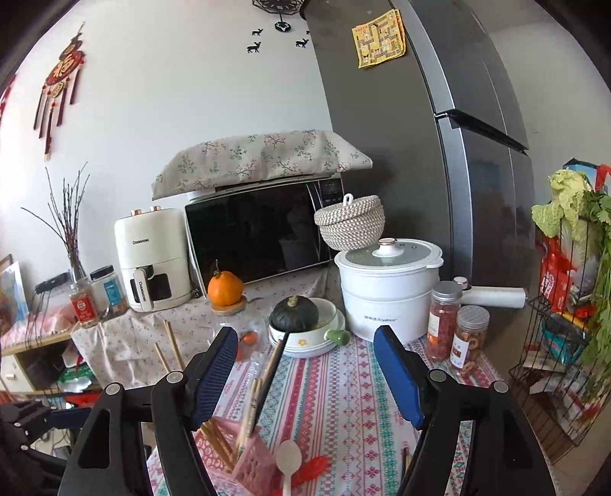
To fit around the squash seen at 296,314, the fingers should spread 100 mm.
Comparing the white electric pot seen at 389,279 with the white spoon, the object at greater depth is the white electric pot.
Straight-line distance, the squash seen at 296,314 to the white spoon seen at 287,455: 276 mm.
